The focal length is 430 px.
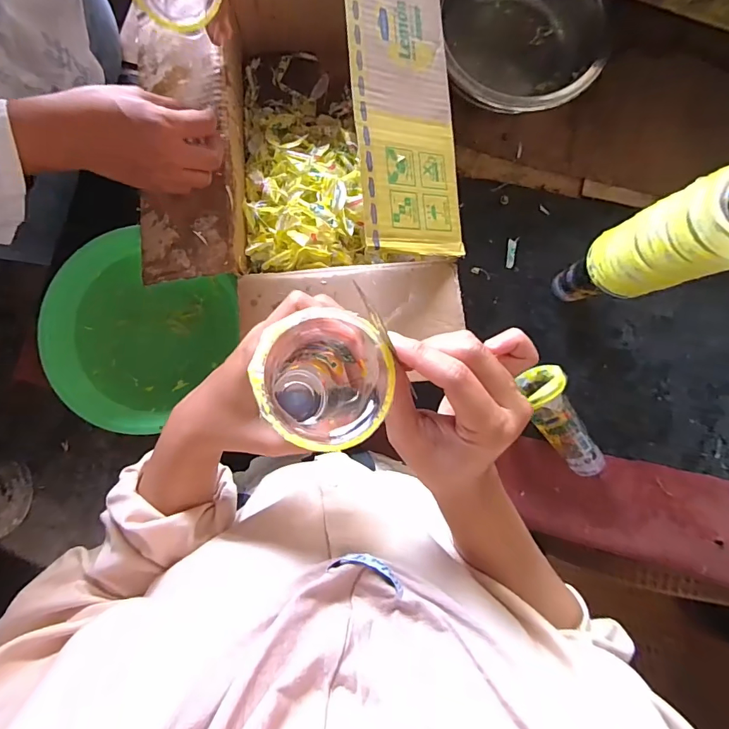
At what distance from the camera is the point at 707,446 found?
62.3cm

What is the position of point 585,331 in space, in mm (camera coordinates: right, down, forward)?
(282, -49, 604)

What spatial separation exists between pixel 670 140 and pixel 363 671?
0.756 metres

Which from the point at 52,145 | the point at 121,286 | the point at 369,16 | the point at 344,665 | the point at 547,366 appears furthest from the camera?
the point at 547,366

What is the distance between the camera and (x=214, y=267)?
435 millimetres

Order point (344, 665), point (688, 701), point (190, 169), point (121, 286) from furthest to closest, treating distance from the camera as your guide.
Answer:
point (688, 701) > point (121, 286) > point (190, 169) > point (344, 665)

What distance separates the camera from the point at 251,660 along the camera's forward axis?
0.694ft

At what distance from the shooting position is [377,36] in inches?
15.83

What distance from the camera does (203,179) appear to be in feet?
1.194

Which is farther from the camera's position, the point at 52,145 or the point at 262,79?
the point at 262,79

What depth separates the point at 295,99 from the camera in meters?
0.547

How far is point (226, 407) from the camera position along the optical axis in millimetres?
250

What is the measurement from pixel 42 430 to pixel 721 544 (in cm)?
143.8

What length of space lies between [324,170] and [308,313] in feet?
1.108

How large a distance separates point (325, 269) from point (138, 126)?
214 millimetres

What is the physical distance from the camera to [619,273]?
44.7 cm

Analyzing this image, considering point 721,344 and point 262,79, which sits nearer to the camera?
point 262,79

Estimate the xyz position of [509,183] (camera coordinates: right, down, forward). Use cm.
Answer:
(19.2, -25.1, 59.2)

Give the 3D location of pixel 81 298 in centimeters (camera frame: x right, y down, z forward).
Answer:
(-34.4, -8.1, 48.3)

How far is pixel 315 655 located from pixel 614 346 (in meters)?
0.544

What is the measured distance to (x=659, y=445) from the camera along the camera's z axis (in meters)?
0.617

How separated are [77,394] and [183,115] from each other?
0.331m

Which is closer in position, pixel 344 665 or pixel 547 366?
pixel 344 665
